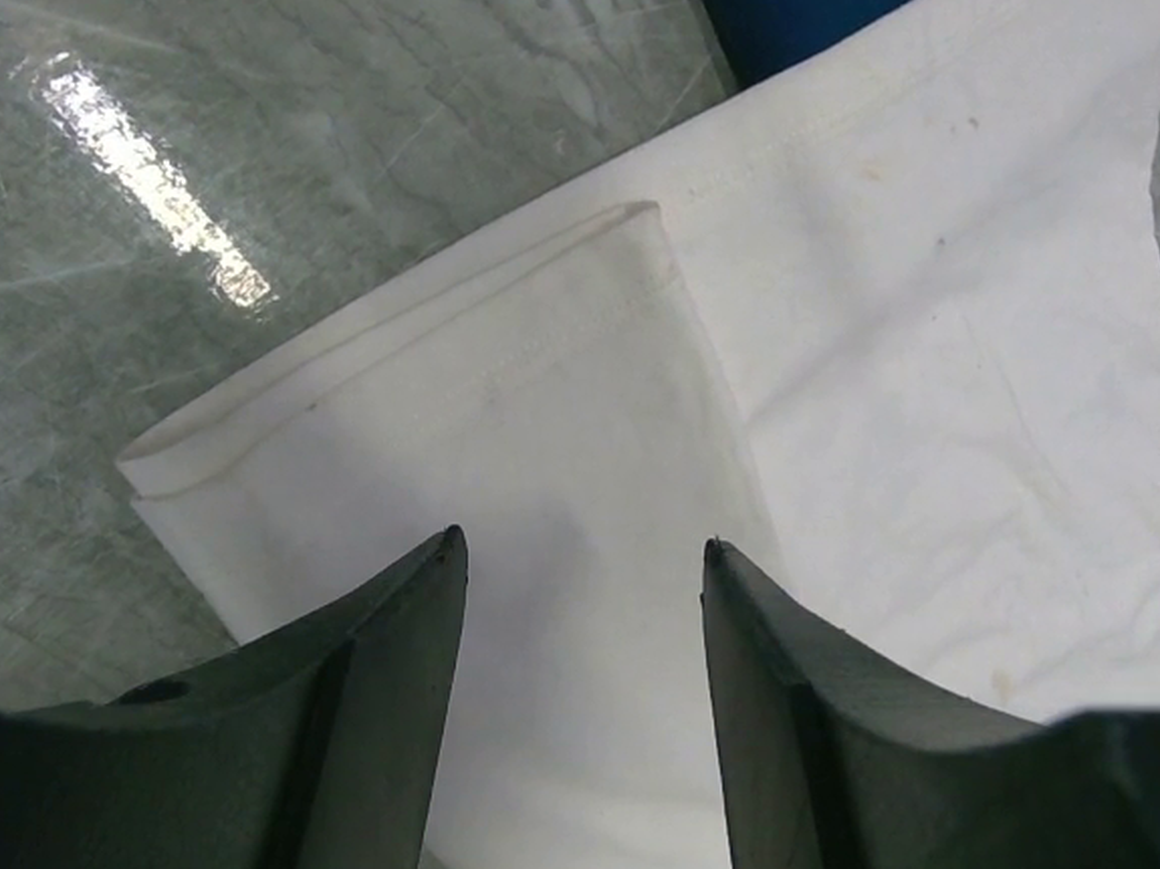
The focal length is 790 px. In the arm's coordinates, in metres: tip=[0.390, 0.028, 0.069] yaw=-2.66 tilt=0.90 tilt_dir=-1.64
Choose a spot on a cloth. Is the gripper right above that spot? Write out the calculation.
Cloth: pixel (910, 238)
Going straight down, the gripper lands at: (469, 503)
Gap right in the picture ≈ 0.121 m
Gap up in the picture ≈ 0.069 m
Picture right, in the arm's axes = (cos(yaw), sin(yaw)) = (cos(-2.66), sin(-2.66)) = (-0.886, -0.463)
Picture up, in the arm's axes = (-sin(yaw), cos(yaw)) = (0.463, -0.886)
Move = gap right * picture right + gap up * picture up = 0.121 * (-0.886, -0.463) + 0.069 * (0.463, -0.886) = (-0.075, -0.117) m
Goal = tip + move = (0.390, 0.028) + (-0.075, -0.117) = (0.315, -0.089) m
Distance to move = sqrt((-0.075)^2 + (-0.117)^2) = 0.139 m
Lined up (within 0.02 m)? 0.139 >= 0.02, so no
